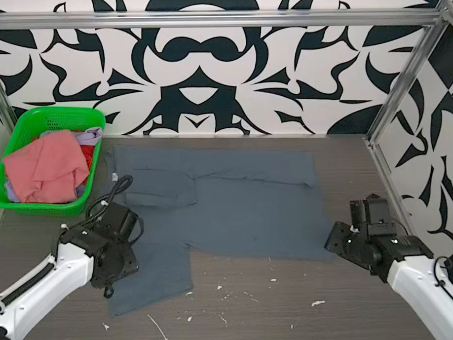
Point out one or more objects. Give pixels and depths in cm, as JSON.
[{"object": "aluminium frame corner post", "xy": [383, 121], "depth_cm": 120.2}]
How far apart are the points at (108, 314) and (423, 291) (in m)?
0.634
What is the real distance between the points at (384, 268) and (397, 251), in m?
0.035
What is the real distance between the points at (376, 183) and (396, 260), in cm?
63.5
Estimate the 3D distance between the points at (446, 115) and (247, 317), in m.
0.718
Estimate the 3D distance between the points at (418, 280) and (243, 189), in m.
0.602
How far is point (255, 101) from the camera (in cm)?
117.8
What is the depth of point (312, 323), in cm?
85.9
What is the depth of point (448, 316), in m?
0.479
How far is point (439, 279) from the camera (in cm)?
52.7
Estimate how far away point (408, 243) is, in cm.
59.5
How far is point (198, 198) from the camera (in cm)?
107.4
